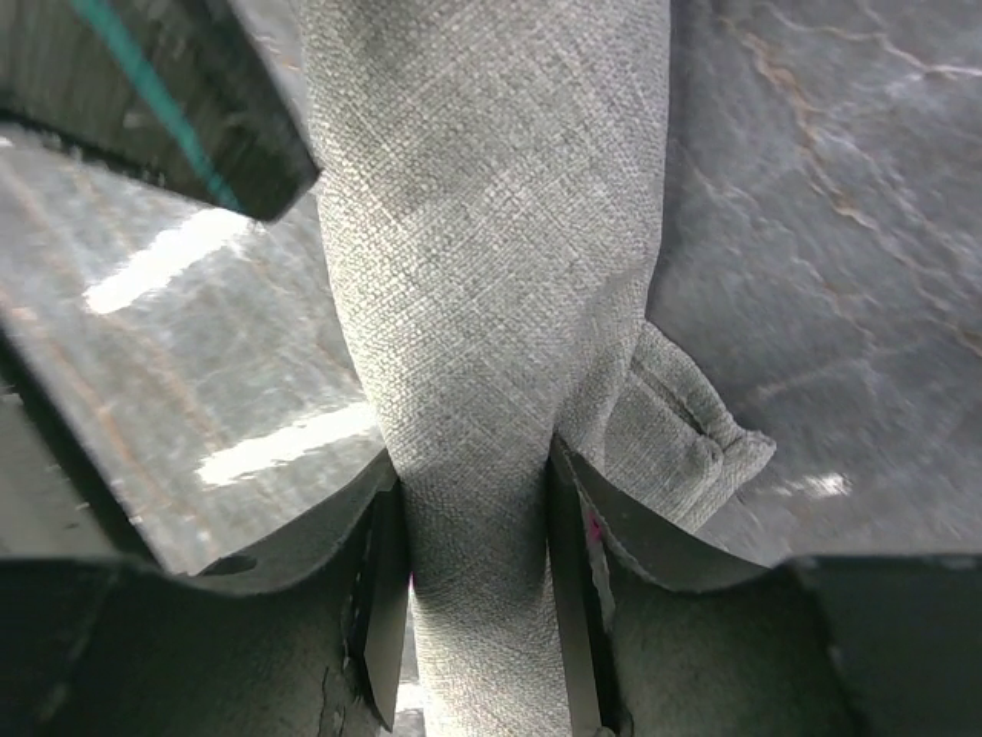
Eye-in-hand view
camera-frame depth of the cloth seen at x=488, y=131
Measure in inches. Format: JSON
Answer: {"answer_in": 3.7}
